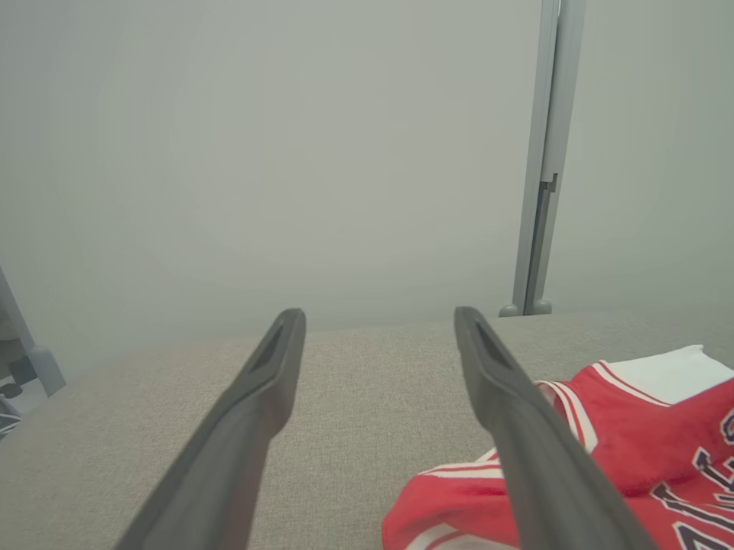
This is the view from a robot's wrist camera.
Find the distance between the garment at [701, 457] and the camera.
Options: 0.205 m | 0.302 m | 0.444 m | 0.140 m
Answer: 0.205 m
Can you measure point [574, 127] to point [670, 142]?
Options: 0.194 m | 0.656 m | 0.357 m
Answer: 0.194 m
I want to know how far point [660, 221] is from the camera.
Options: 0.724 m | 1.120 m | 1.734 m
Answer: 0.724 m
From the camera, how far is point [219, 24]?
Options: 0.274 m | 0.580 m
Answer: 0.580 m
depth from camera for point [574, 127]
Options: 0.378 m | 0.216 m | 0.124 m | 0.660 m
Answer: 0.660 m
What's the distance from my viewpoint to point [232, 467]?
Options: 0.062 m | 0.102 m | 0.170 m
Answer: 0.062 m
What's the distance to point [694, 518] from the camera position?
Options: 0.174 m | 0.360 m
Answer: 0.174 m
